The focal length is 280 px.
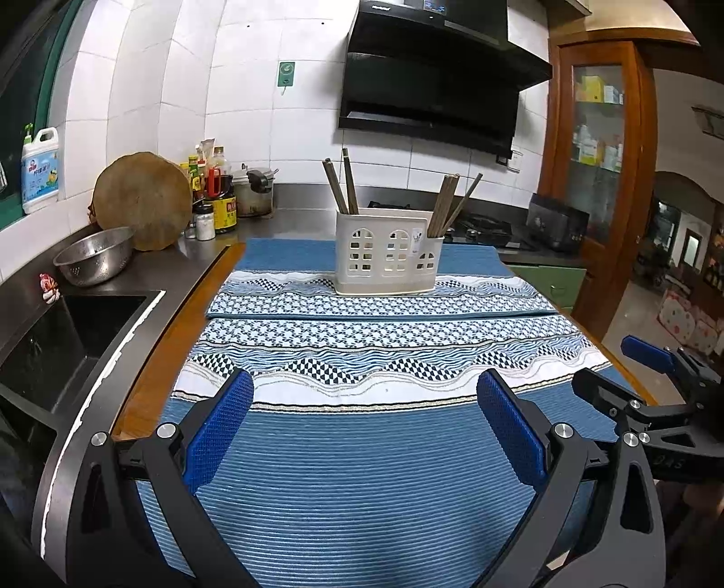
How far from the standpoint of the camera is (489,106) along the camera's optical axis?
3.411 ft

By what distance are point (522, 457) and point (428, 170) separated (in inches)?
54.33

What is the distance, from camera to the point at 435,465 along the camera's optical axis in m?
0.22

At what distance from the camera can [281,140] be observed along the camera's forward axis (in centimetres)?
107.5

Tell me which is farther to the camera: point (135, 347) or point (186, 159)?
point (186, 159)

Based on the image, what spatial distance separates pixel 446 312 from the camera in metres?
0.46

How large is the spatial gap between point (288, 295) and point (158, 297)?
287 millimetres

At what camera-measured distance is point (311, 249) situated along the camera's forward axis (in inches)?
25.65

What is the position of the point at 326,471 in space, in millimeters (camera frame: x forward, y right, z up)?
(210, -35, -158)

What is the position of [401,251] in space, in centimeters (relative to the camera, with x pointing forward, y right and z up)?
(46.9, 6.2, 7.0)

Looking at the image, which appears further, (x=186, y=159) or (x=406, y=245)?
(x=186, y=159)

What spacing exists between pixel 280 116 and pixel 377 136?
452mm

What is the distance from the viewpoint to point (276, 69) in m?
0.90

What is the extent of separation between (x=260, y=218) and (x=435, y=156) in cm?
86.8

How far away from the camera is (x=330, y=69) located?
943mm

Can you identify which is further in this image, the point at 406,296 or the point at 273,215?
the point at 273,215

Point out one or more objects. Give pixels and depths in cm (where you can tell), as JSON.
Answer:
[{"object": "sink", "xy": [49, 343]}, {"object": "white plastic utensil holder", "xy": [387, 253], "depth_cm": 46.4}, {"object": "round wooden board", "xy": [145, 199], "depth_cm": 58.3}]

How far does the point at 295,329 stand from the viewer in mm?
391
